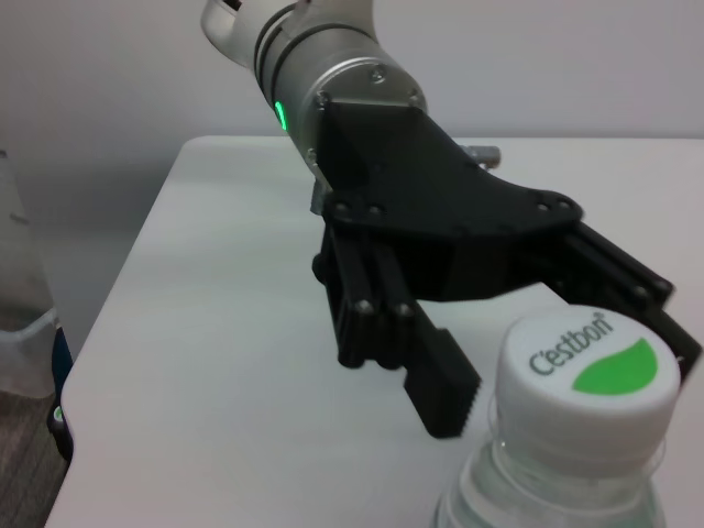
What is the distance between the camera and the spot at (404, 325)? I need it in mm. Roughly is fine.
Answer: about 185mm
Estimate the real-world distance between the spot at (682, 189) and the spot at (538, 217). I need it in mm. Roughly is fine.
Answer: about 492mm
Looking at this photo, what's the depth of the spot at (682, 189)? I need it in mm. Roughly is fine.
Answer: about 645mm
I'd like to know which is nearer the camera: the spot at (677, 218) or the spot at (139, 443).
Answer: the spot at (139, 443)
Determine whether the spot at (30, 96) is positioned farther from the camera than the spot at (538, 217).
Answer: yes
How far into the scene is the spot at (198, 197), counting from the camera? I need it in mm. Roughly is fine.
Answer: about 616mm
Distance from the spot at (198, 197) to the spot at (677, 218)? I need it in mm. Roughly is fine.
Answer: about 433mm
